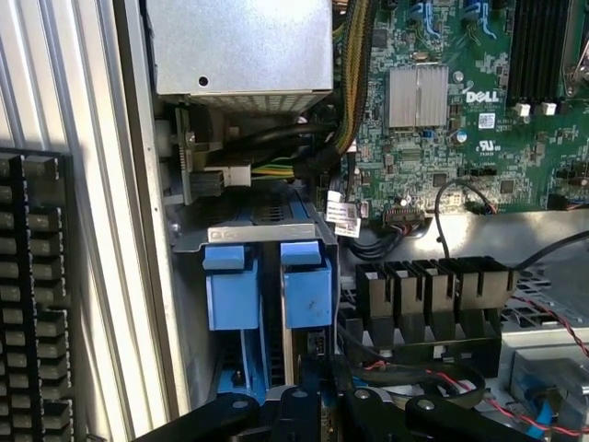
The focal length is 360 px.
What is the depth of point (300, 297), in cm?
15.6
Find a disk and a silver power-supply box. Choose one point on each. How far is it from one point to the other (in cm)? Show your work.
Disk: pixel (307, 292), depth ≈ 15.5 cm
Silver power-supply box: pixel (240, 47), depth ≈ 12.3 cm
Offset across the image ≈ 9.3 cm
Depth offset = 15.5 − 12.3 = 3.2 cm
Distance = √(offset across the image² + depth offset²) = √(9.3² + 3.2²) = 9.8 cm
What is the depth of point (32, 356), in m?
0.284
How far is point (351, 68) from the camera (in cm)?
18.9
